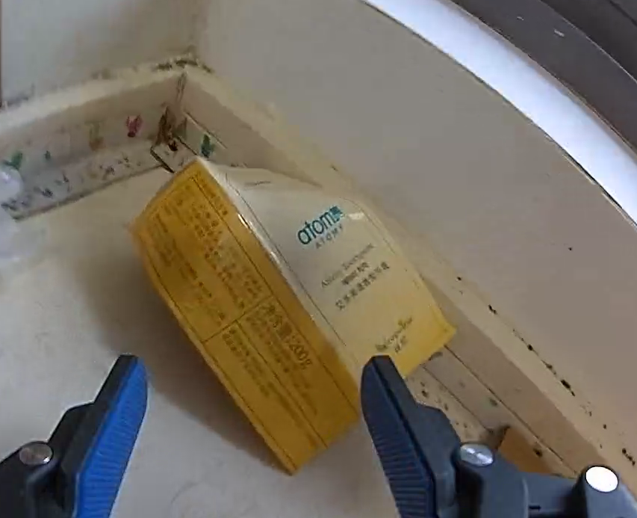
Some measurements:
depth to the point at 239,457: 14.9 centimeters
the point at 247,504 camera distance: 14.0 centimeters
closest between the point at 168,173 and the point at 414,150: the point at 414,150
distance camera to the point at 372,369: 11.3 centimeters
